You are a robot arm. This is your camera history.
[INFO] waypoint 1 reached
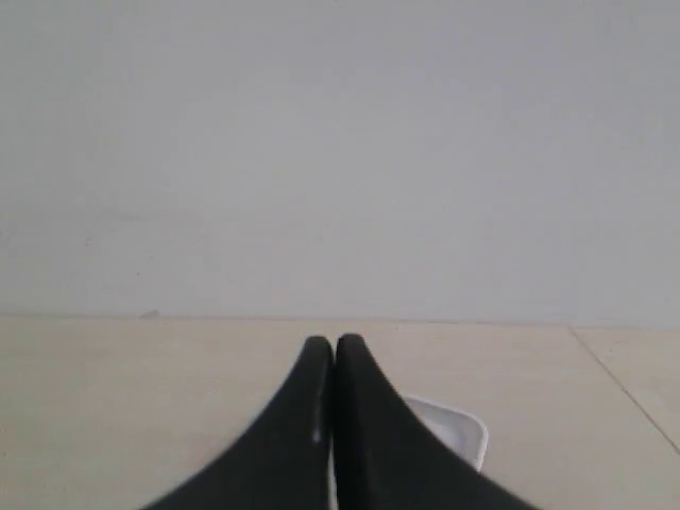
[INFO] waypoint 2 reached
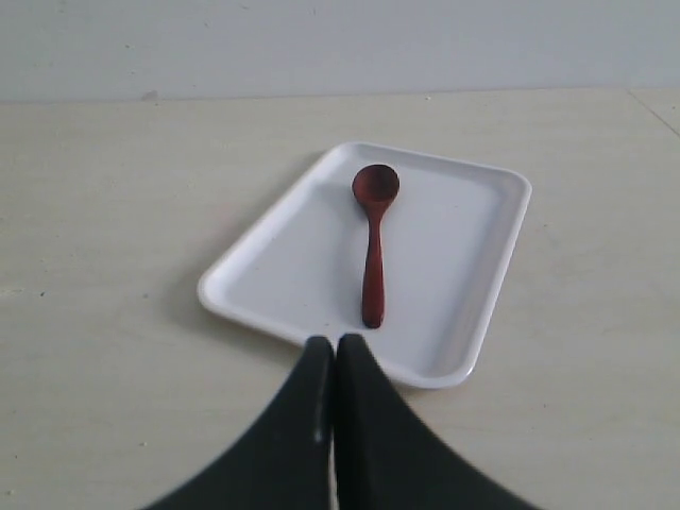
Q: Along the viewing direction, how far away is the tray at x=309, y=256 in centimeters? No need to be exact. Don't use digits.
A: Forty-one centimetres.
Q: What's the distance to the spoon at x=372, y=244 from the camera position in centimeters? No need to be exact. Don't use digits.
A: Forty-one centimetres.
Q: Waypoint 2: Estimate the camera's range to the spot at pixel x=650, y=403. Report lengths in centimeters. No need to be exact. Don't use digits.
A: Thirty centimetres.
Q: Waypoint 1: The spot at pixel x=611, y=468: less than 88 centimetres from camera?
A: Yes.
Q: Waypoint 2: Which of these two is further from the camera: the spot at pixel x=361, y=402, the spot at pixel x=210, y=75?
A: The spot at pixel x=210, y=75.
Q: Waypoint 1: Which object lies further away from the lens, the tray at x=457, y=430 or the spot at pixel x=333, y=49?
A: The spot at pixel x=333, y=49.
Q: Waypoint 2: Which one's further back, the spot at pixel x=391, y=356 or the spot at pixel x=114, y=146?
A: The spot at pixel x=114, y=146.
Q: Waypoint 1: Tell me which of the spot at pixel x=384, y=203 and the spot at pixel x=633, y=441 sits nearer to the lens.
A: The spot at pixel x=633, y=441.
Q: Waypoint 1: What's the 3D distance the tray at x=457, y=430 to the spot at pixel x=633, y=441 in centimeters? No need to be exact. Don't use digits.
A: Eighteen centimetres.
